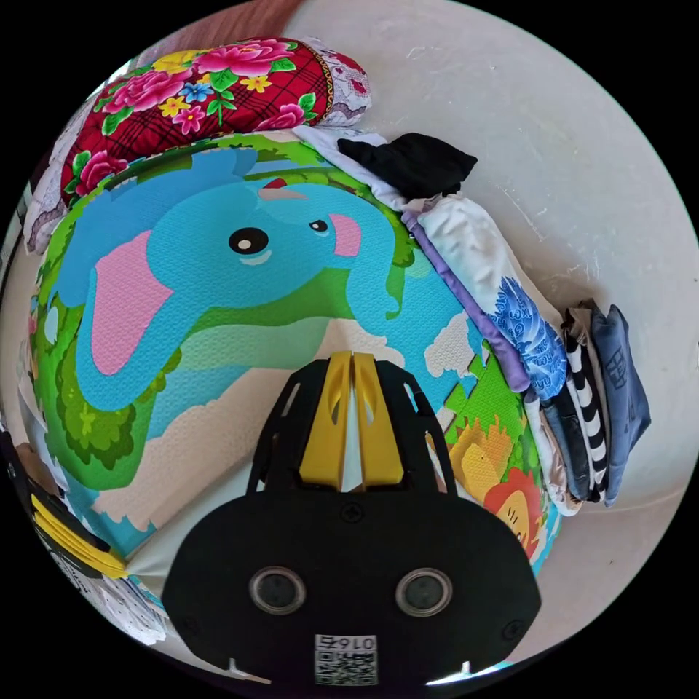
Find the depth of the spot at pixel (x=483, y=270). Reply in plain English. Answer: Measured from the camera, the spot at pixel (x=483, y=270) is 29.9 cm away.
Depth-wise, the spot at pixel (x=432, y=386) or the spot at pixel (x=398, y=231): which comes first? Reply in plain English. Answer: Comparing how far the spot at pixel (x=432, y=386) and the spot at pixel (x=398, y=231) are from the camera, the nearer is the spot at pixel (x=432, y=386).
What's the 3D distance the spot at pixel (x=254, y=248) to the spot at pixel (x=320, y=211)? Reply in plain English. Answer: Taking depth into account, the spot at pixel (x=254, y=248) and the spot at pixel (x=320, y=211) are 15.7 cm apart.
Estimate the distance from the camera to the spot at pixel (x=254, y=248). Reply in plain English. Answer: In this image, the depth of the spot at pixel (x=254, y=248) is roughly 25.2 cm.
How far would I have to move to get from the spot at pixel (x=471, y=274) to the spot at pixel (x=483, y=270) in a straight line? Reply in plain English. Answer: Measured point to point, the spot at pixel (x=471, y=274) and the spot at pixel (x=483, y=270) are 2.4 cm apart.
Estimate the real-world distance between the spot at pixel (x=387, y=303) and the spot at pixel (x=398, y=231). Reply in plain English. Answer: Measured point to point, the spot at pixel (x=387, y=303) and the spot at pixel (x=398, y=231) are 20.3 cm apart.
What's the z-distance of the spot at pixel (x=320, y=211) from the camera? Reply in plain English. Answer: Measured from the camera, the spot at pixel (x=320, y=211) is 32.2 cm away.
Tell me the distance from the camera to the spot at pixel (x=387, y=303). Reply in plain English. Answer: The spot at pixel (x=387, y=303) sits 31.2 cm from the camera.
